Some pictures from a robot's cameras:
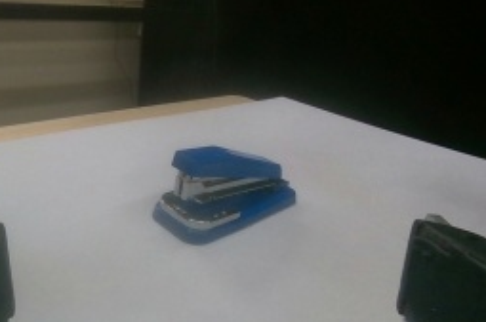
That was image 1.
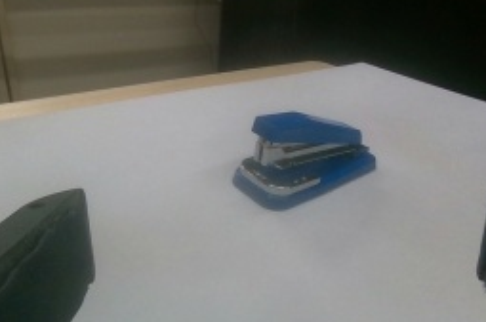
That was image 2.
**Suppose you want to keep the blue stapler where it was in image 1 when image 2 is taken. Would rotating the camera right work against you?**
No

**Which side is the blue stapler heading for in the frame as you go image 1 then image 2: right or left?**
Right

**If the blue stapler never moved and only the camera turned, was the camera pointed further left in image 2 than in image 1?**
Yes

